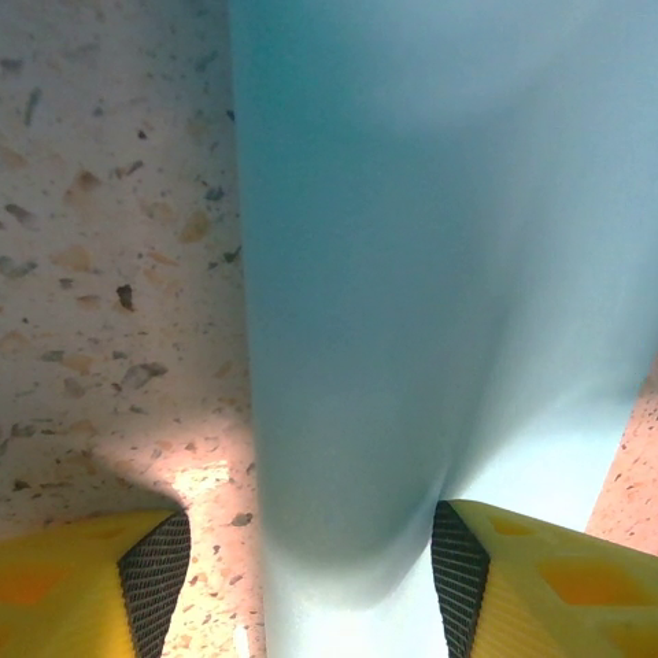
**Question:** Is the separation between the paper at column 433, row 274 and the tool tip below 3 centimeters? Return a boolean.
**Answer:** false

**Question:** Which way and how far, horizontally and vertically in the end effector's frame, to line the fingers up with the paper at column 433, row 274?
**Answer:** 1.9 centimeters right, then 4.4 centimeters up

